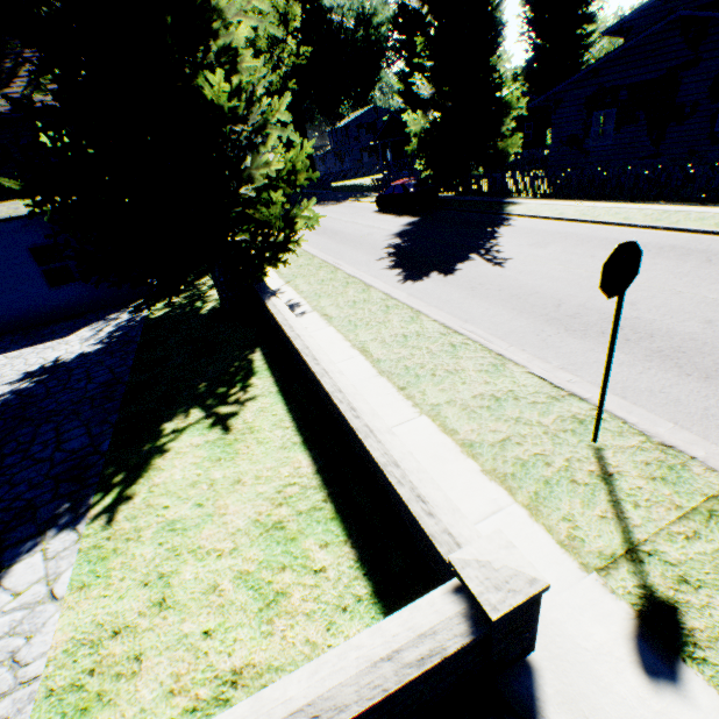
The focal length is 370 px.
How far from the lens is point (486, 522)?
373 cm

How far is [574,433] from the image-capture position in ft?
15.0

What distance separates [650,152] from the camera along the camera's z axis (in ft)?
59.9

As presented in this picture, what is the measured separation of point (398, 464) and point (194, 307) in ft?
34.4

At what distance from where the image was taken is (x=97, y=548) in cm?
431

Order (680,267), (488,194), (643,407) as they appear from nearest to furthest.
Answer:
(643,407) < (680,267) < (488,194)

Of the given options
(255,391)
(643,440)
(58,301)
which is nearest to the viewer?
(643,440)

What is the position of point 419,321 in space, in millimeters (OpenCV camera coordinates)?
(1307, -827, 8111)

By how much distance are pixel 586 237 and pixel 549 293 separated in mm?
5104

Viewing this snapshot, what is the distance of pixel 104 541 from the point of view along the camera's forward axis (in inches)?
173

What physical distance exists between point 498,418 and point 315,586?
304 centimetres

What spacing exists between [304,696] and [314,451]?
3101 mm

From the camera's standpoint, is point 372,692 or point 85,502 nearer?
point 372,692

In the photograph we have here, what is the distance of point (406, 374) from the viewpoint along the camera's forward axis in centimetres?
635

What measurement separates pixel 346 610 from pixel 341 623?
11 cm

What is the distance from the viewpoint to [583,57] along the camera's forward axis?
3724 centimetres

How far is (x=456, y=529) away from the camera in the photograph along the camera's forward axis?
2892 mm

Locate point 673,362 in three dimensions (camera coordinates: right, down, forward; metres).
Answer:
(4.76, 0.04, 5.67)

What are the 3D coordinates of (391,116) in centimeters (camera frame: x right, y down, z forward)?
(336, -2542, 3869)

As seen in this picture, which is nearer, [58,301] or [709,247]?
[709,247]

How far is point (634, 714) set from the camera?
241 centimetres

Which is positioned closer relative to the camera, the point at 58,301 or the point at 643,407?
the point at 643,407

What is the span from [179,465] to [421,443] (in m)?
3.45
